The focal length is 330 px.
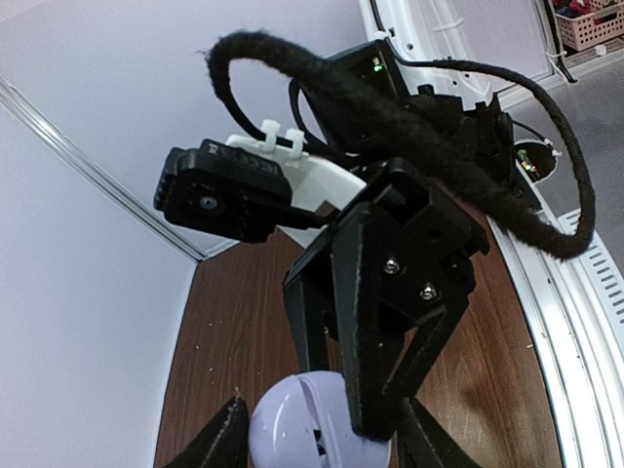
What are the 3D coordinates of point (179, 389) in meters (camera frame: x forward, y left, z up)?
(0.602, 0.296, -0.306)

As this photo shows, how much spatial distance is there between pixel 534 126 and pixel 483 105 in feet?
0.722

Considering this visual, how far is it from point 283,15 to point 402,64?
0.365m

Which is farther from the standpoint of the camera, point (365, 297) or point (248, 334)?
point (248, 334)

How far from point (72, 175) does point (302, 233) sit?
2.581 ft

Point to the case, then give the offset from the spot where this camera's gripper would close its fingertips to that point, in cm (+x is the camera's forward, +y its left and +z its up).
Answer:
(297, 429), offset (-0.5, 0.8, -0.3)

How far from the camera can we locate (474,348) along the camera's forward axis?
33.9 centimetres

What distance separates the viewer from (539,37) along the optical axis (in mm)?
446

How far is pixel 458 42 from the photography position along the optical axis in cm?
28.5

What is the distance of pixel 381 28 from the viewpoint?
23.4 cm

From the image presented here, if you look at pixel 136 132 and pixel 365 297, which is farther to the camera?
pixel 136 132

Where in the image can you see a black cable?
(439, 136)

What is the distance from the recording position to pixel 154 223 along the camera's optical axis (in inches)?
31.99

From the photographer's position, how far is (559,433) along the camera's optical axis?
22.7 cm

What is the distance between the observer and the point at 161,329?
28.45 inches

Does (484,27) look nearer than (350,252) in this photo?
No

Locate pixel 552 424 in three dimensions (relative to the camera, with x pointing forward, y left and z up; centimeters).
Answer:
(23.7, -23.1, -18.0)

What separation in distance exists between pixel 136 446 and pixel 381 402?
698 millimetres

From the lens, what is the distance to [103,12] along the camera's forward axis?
1.385 ft
